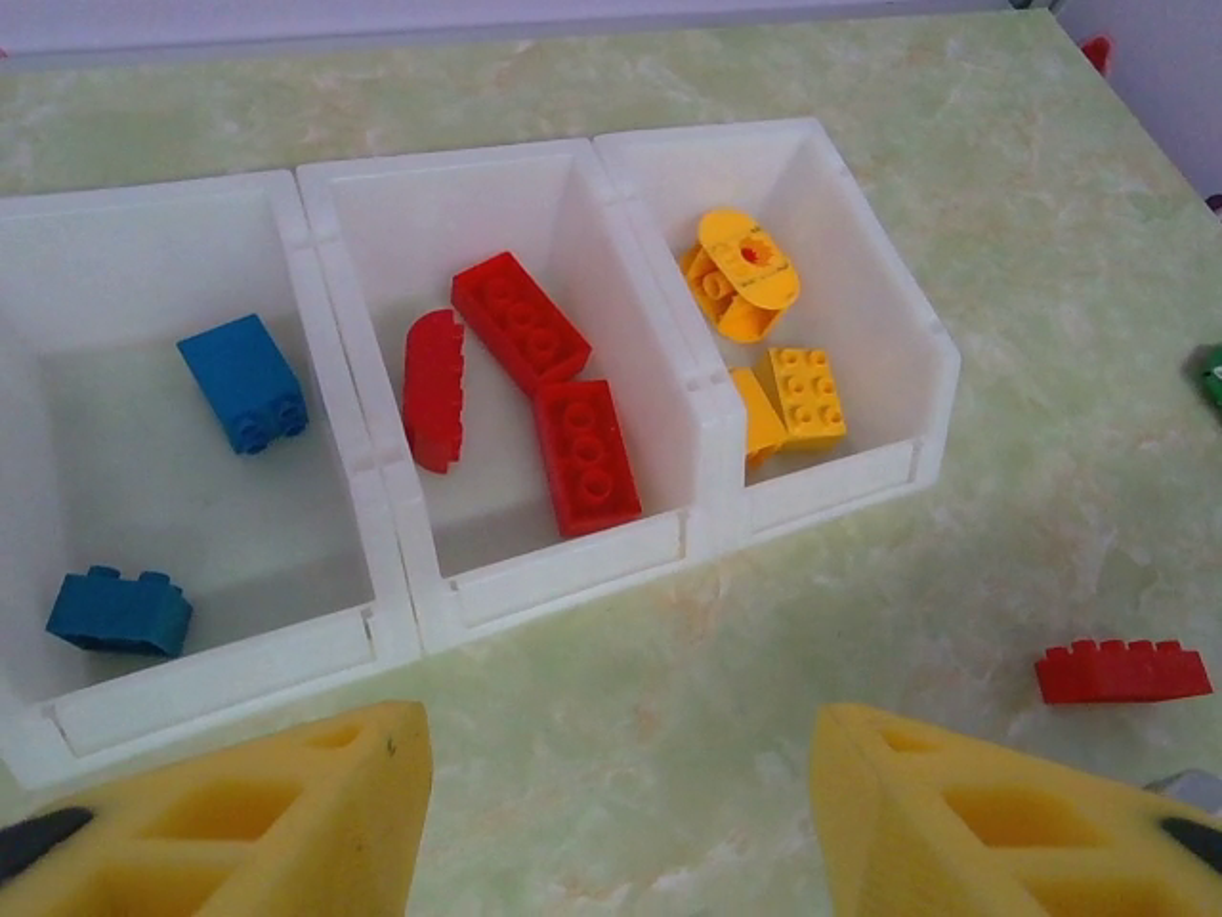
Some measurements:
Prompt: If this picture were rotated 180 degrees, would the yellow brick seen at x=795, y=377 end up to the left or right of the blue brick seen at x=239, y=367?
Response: Left.

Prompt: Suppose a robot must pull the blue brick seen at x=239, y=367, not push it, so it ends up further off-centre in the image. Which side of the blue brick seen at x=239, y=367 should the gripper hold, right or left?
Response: Left.

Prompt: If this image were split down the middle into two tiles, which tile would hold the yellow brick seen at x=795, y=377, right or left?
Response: Right.

